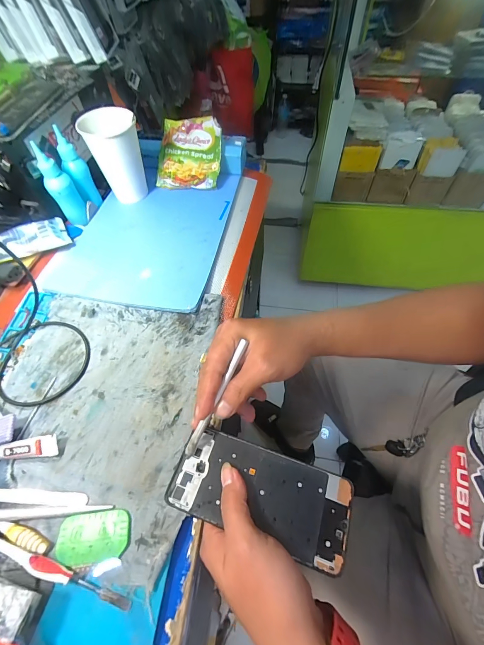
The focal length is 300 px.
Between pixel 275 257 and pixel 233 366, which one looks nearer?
pixel 233 366

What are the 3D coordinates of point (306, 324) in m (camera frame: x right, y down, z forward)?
(0.065, 0.002, 0.297)

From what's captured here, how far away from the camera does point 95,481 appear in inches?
10.74

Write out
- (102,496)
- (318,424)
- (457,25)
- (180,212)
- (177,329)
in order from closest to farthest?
(102,496)
(177,329)
(180,212)
(318,424)
(457,25)

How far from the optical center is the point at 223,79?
4.203ft

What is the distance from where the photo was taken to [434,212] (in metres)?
1.029

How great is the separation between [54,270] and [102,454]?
0.267 metres

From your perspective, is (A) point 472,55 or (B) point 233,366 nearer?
(B) point 233,366

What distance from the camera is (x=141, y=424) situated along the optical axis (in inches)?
11.81

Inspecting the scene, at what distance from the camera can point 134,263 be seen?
16.40 inches

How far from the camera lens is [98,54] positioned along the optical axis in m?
0.472

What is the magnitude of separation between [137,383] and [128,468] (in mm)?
84

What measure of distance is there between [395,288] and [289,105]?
1664mm

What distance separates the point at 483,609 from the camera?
25.2cm

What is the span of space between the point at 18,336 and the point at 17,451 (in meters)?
0.139

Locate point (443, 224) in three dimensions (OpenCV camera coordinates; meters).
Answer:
(0.718, -0.350, 1.061)

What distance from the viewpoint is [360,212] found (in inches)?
41.40

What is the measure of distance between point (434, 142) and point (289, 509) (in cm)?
112.4

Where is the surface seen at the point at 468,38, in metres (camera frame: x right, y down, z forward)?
(0.712, -0.893, 0.937)

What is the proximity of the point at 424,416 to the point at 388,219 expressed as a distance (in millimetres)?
815

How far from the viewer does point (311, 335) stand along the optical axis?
28.9 cm

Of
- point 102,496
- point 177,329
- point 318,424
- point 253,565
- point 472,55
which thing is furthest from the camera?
point 472,55

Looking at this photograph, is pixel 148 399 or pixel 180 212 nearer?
pixel 148 399
